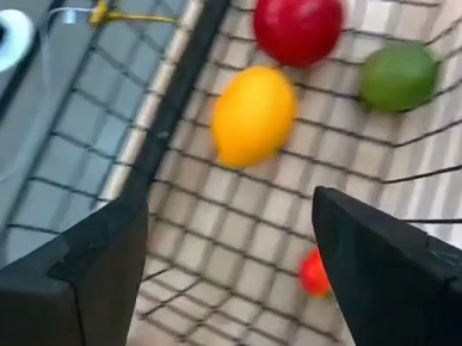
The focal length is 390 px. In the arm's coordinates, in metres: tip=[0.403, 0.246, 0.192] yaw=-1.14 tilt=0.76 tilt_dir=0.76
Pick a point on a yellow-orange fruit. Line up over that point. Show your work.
Yellow-orange fruit: pixel (252, 115)
Going straight down, the gripper lands at: (290, 250)
Gap right in the picture ≈ -0.013 m
Gap up in the picture ≈ 0.085 m
Picture right, in the arm's axes = (cos(yaw), sin(yaw)) = (cos(-1.14), sin(-1.14)) = (0.418, -0.909)
Picture up, in the arm's axes = (-sin(yaw), cos(yaw)) = (0.909, 0.418)
Move = gap right × picture right + gap up × picture up = -0.013 × (0.418, -0.909) + 0.085 × (0.909, 0.418) = (0.072, 0.047) m
New position = tip + move = (0.403, 0.246) + (0.072, 0.047) = (0.475, 0.293) m
Distance to move = √(0.072² + 0.047²) = 0.086 m
Lined up already (within 0.02 m)? 0.086 ≥ 0.02, so no
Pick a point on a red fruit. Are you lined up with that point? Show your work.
Red fruit: pixel (297, 20)
Going straight down, the gripper lands at: (290, 250)
Gap right in the picture ≈ 0.024 m
Gap up in the picture ≈ 0.145 m
Picture right, in the arm's axes = (cos(yaw), sin(yaw)) = (cos(-1.14), sin(-1.14)) = (0.418, -0.909)
Picture up, in the arm's axes = (-sin(yaw), cos(yaw)) = (0.909, 0.418)
Move = gap right × picture right + gap up × picture up = 0.024 × (0.418, -0.909) + 0.145 × (0.909, 0.418) = (0.142, 0.039) m
New position = tip + move = (0.403, 0.246) + (0.142, 0.039) = (0.545, 0.285) m
Distance to move = √(0.142² + 0.039²) = 0.147 m
Lined up (within 0.02 m)? 0.147 ≥ 0.02, so no
